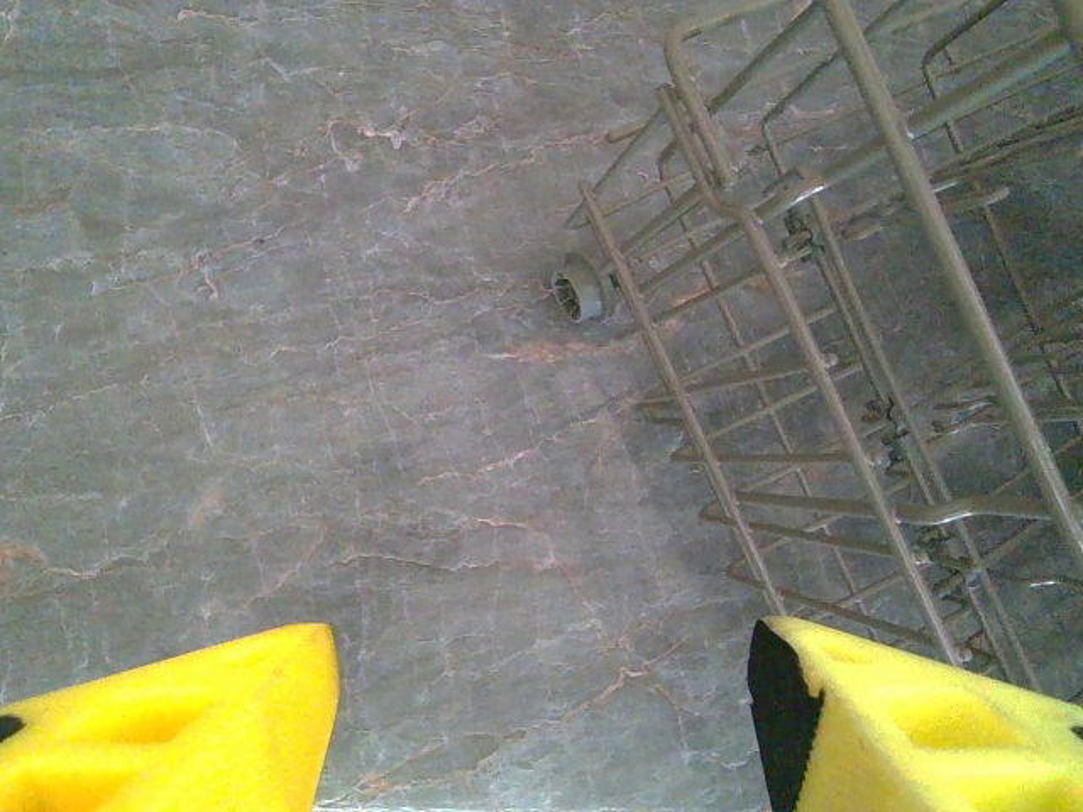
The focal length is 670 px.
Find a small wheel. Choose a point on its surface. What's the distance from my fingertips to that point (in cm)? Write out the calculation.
Where the fingertips would meet: at (541, 653), depth ≈ 9.4 cm
Small wheel: at (584, 296), depth ≈ 29.9 cm
Forward = object depth - fingertip depth = 29.9 - 9.4 = 20.5 cm
Right of the fingertips ≈ 2.2 cm
Down from the fingertips ≈ -8.4 cm
Straight-line distance = √(forward² + right² + down²) = √(20.5² + 2.2² + (-8.4)²) = 22.3 cm
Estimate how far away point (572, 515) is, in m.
0.325
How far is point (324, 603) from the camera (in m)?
0.296
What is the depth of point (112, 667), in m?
0.275
